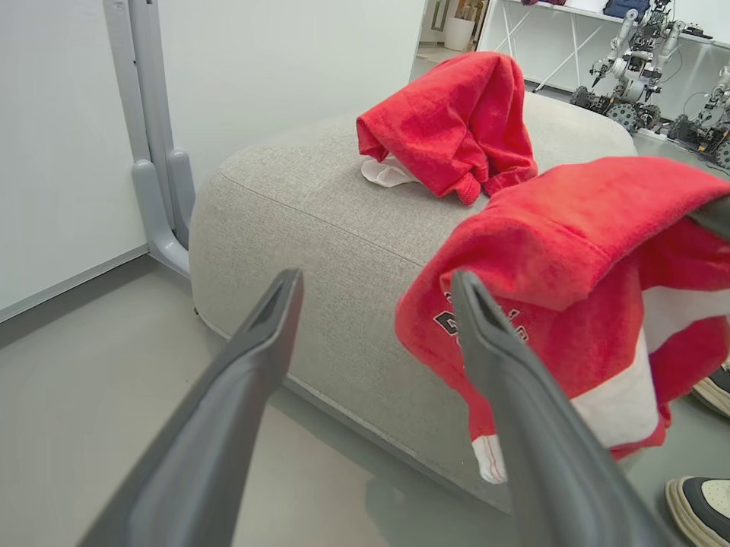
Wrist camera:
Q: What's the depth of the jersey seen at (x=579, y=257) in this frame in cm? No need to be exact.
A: 13 cm
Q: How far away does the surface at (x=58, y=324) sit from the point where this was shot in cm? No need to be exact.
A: 61 cm
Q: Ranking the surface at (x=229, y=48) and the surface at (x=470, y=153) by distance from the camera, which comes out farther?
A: the surface at (x=229, y=48)
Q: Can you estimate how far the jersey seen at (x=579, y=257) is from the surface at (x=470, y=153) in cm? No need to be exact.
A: 28 cm
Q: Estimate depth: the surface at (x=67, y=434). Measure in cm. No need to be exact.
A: 48 cm
